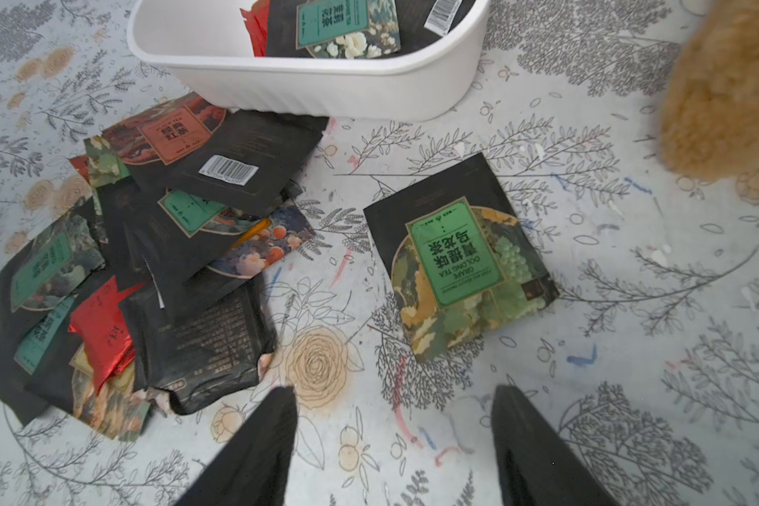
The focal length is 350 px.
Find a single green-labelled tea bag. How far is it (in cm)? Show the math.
Location: (461, 255)
Edge pixels: (419, 182), (489, 328)
Apparent span = sqrt((489 - 419)**2 + (328 - 182)**2) = 162 px
Physical span ~ 8.6 cm
Distance from the camera = focal length * physical span / apparent span = 350 * 8.6 / 162 = 18.6 cm
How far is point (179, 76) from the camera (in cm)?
23.7
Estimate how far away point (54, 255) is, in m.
0.26
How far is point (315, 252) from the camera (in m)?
0.22
